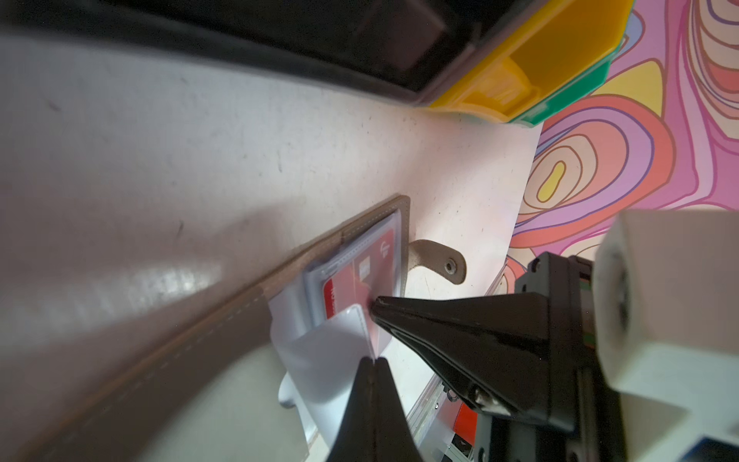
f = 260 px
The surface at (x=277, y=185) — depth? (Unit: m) 0.088 m.
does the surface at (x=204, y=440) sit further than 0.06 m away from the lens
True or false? True.
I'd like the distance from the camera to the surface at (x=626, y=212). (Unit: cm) 6.0 cm.
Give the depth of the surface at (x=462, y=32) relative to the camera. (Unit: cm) 6.9 cm.
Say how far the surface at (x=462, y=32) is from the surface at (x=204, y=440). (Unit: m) 0.146 m.
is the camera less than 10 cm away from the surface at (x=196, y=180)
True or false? True.
